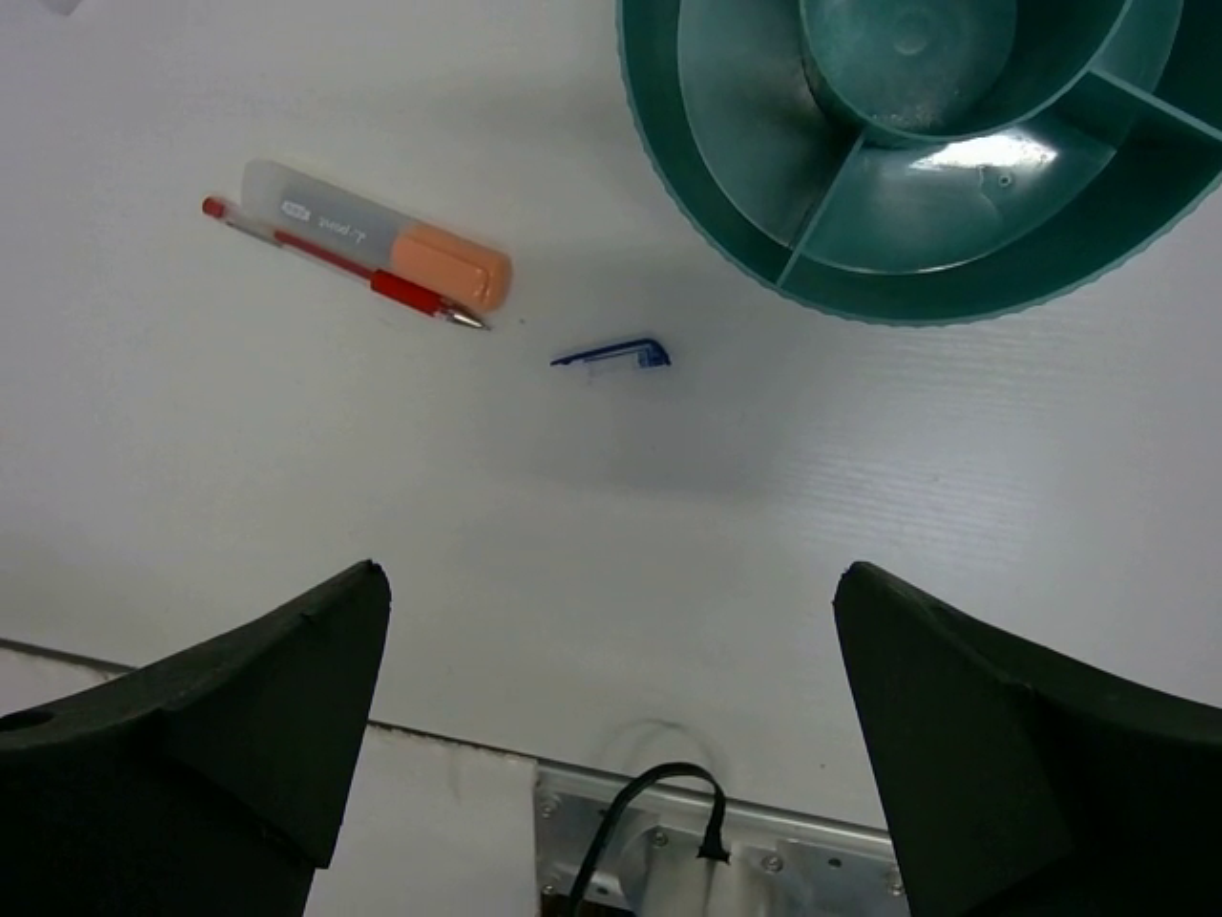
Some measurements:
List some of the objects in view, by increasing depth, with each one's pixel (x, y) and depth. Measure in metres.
1. green plastic container: [886, 161]; 0.238 m
2. orange highlighter: [468, 274]; 0.300 m
3. red pen: [419, 298]; 0.316 m

